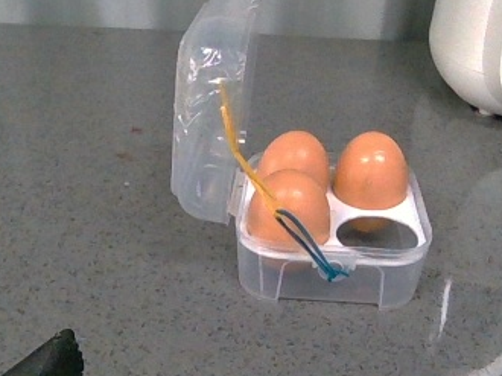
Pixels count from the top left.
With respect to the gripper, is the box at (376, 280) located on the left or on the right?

Right

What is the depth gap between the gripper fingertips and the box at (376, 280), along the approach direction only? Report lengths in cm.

About 17 cm

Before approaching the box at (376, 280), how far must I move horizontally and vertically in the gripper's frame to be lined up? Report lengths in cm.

Right 4 cm and down 10 cm

